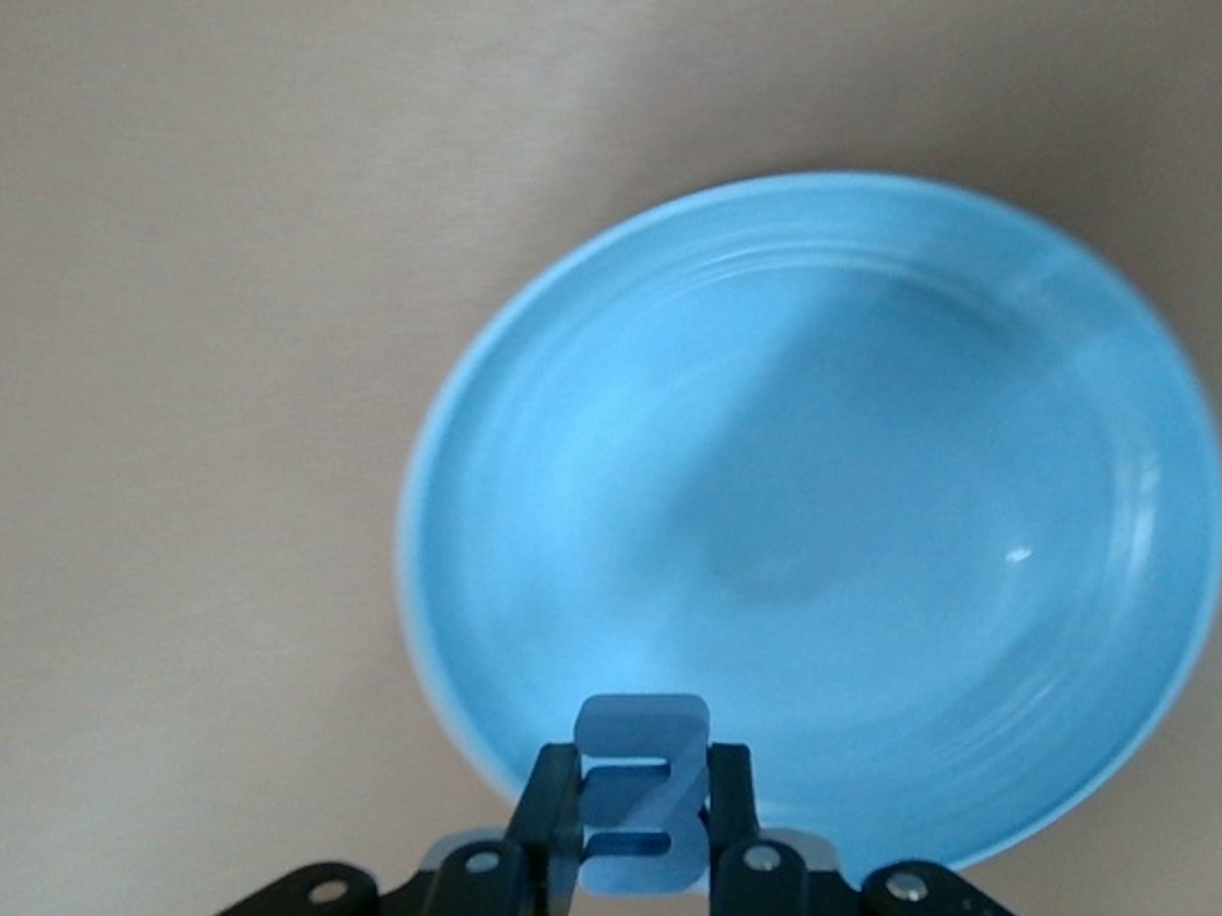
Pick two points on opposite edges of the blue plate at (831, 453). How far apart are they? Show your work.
True span ≈ 19.4 cm
Edge pixels: (429, 416), (1212, 609)
Apparent span = √((1212 − 429)² + (609 − 416)²) = 806 px
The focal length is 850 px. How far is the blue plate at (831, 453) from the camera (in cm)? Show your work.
Depth = focal length × true span ÷ apparent span = 850 × 19.4 ÷ 806 = 20.5 cm
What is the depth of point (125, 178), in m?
0.20
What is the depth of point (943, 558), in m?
0.22
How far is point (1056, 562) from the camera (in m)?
0.22
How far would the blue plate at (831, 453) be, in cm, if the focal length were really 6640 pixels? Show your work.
Depth = focal length × true span ÷ apparent span = 6640 × 19.4 ÷ 806 = 159.8 cm
